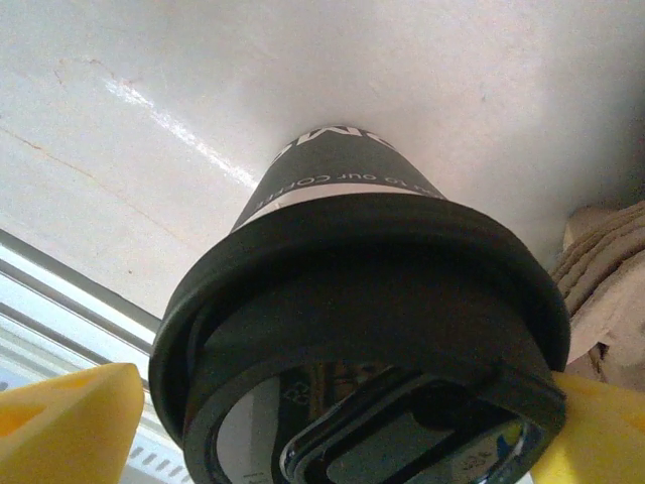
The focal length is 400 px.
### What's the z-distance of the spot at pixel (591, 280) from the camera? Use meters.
0.133 meters

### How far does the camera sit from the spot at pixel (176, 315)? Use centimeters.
7.7 centimeters

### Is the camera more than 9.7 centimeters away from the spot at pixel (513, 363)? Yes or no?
no

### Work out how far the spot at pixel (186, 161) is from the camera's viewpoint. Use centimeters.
17.8 centimeters

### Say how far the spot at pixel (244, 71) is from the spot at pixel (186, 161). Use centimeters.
4.8 centimeters

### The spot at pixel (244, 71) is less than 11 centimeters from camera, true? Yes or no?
no

